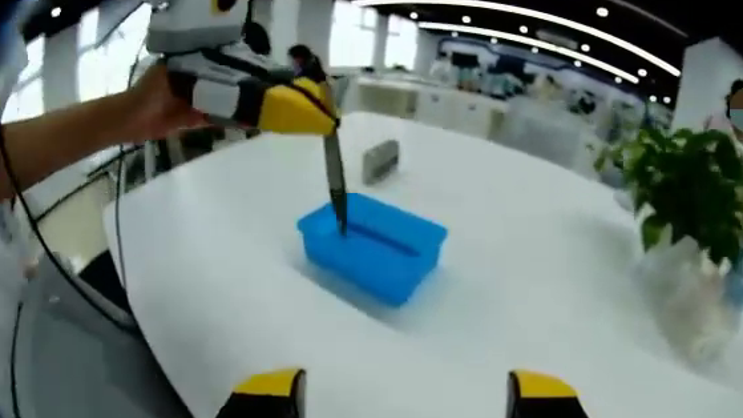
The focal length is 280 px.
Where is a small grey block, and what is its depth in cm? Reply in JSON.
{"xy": [380, 159], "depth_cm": 58.3}
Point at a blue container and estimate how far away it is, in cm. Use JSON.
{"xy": [375, 246], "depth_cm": 41.4}
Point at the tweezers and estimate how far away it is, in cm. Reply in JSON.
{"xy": [335, 180], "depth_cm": 18.4}
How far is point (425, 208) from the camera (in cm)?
53.0
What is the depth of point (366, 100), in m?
3.144
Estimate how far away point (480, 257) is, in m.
0.421
